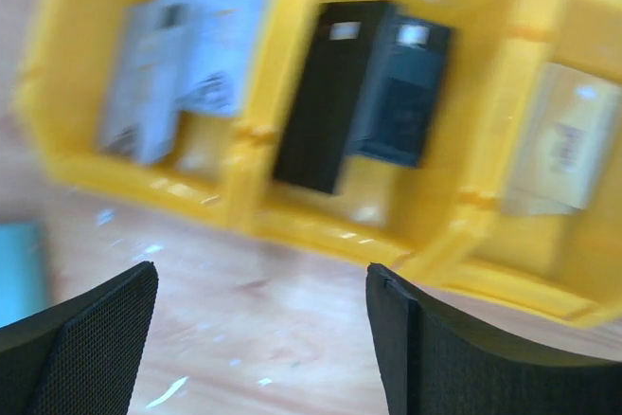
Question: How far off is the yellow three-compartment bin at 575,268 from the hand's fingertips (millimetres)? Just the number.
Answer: 246

